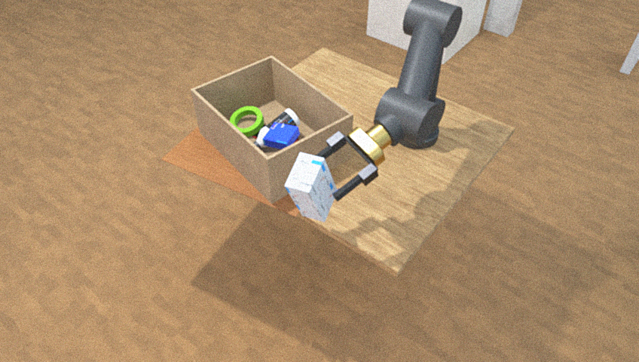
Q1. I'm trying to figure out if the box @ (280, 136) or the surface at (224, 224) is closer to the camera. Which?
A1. The box @ (280, 136)

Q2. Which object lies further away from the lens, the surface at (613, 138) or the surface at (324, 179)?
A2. The surface at (613, 138)

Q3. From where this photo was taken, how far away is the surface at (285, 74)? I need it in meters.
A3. 1.64m

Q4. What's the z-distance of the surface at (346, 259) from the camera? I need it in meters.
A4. 2.05m

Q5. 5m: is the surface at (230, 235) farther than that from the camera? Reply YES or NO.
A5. NO

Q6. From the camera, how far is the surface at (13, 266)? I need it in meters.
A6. 2.02m

